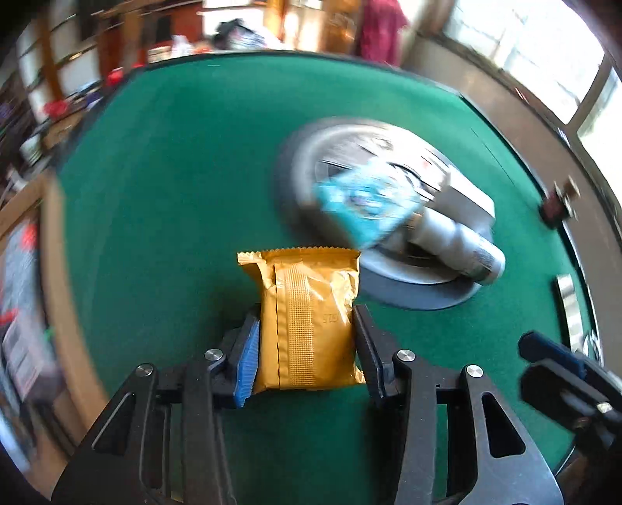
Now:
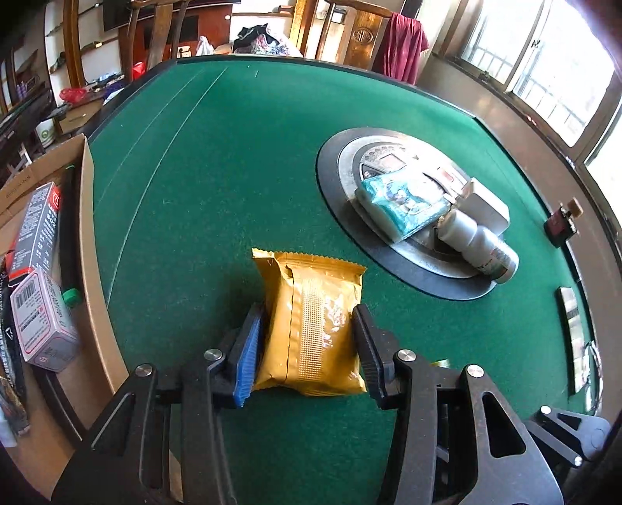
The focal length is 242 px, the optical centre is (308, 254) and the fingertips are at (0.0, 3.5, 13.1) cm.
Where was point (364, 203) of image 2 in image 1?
[318, 212]
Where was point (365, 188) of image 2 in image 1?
[318, 195]
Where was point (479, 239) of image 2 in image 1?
[457, 240]
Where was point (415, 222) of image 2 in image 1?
[380, 228]
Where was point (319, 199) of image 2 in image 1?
[272, 208]
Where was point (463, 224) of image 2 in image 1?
[437, 225]
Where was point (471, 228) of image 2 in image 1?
[447, 229]
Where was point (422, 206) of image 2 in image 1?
[389, 208]
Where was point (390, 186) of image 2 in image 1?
[351, 188]
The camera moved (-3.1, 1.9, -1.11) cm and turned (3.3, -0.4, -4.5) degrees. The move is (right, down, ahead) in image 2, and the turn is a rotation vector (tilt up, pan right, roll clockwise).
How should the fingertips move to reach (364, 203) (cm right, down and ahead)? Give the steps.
Same point in image 1: (318, 212)
Lens distortion: small
Corrected for the turn = (318, 212) rotated by (-3.3, 0.4, 4.5) degrees = (322, 227)
Parallax in x = 322 - 364 = -42 px
Pixels from centre = 322 - 308 = 14 px
Depth = (focal length * move right - pixels from centre * move ahead) / parallax = (242 * (-3.1) - 14 * (-1.11)) / (-42) = (-750.2 - (-15.54)) / (-42) = -734.66 / (-42) = 17.5 cm
Right of the camera ~ 4.2 cm
Down from the camera ~ -3.8 cm
From the fingertips = (right, down, depth) - fingertips = (4.2, -3.8, 17.5) - (0.0, 3.5, 13.1) = (4.2, -7.3, 4.4) cm
Between the fingers? no
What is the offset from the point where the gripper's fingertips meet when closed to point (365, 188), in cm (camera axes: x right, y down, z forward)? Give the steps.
Same point in image 1: (318, 195)
Lens distortion: small
Corrected for the turn = (318, 195) rotated by (-3.3, 0.4, 4.5) degrees = (324, 211)
Parallax in x = 324 - 365 = -41 px
Pixels from centre = 324 - 308 = 16 px
Depth = (focal length * move right - pixels from centre * move ahead) / parallax = (242 * (-3.1) - 16 * (-1.11)) / (-41) = (-750.2 - (-17.76)) / (-41) = -732.44 / (-41) = 17.9 cm
Right of the camera ~ 4.4 cm
Down from the camera ~ -5.1 cm
From the fingertips = (right, down, depth) - fingertips = (4.4, -5.1, 17.9) - (0.0, 3.5, 13.1) = (4.4, -8.6, 4.8) cm
Between the fingers? no
